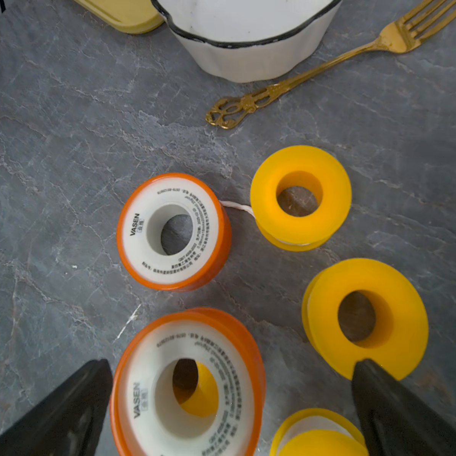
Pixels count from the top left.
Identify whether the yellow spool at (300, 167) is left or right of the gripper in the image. Right.
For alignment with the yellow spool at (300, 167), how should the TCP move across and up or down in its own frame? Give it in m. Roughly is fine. Right by 0.04 m, up by 0.05 m.
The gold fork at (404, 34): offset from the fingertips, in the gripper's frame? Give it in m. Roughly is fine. Right by 0.12 m, up by 0.12 m, forward by 0.16 m.
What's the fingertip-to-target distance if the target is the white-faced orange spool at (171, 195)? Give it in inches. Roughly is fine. 4 in.
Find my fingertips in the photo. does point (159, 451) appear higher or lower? Lower.
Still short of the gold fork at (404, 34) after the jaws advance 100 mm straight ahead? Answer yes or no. Yes.
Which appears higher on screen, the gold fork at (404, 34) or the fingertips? The gold fork at (404, 34).
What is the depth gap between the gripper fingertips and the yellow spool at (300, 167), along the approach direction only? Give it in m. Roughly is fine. 0.09 m.
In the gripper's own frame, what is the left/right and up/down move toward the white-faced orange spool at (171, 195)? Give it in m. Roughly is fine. Left by 0.04 m, up by 0.03 m.
